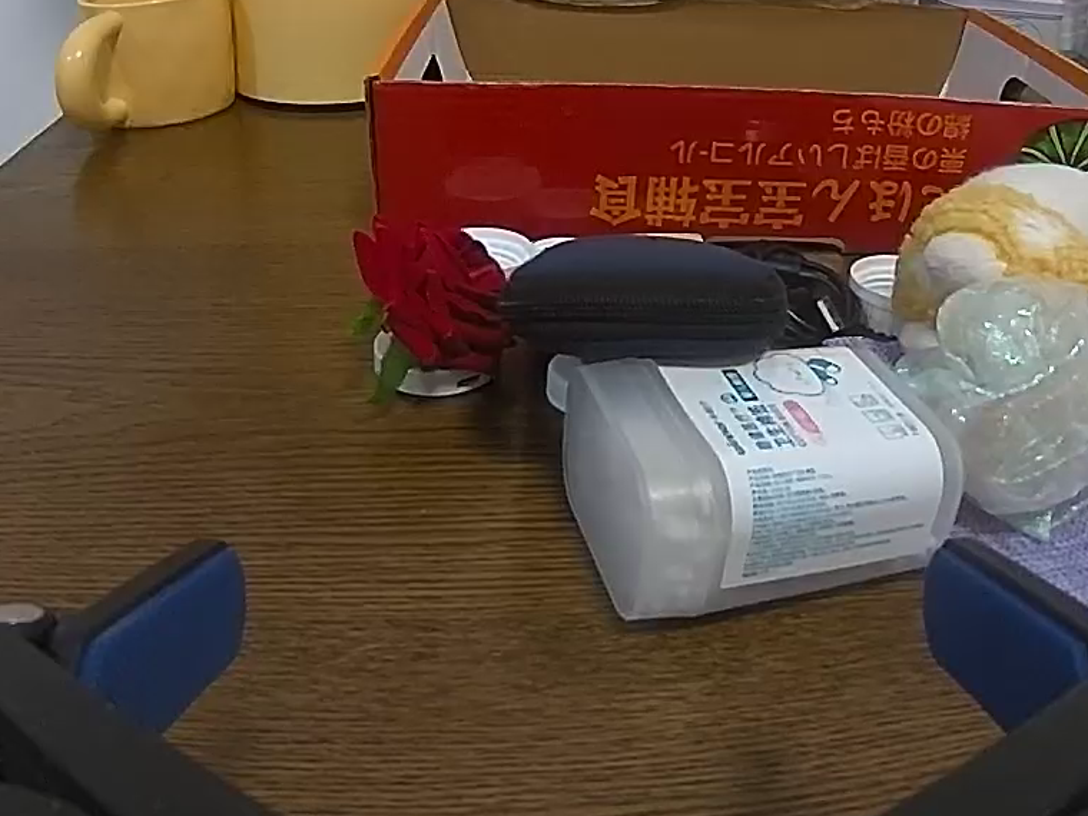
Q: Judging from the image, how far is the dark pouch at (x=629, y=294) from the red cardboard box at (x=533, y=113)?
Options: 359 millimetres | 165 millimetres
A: 165 millimetres
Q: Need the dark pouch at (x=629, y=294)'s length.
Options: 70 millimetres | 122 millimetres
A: 70 millimetres
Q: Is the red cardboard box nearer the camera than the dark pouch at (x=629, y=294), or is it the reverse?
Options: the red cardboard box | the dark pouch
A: the dark pouch
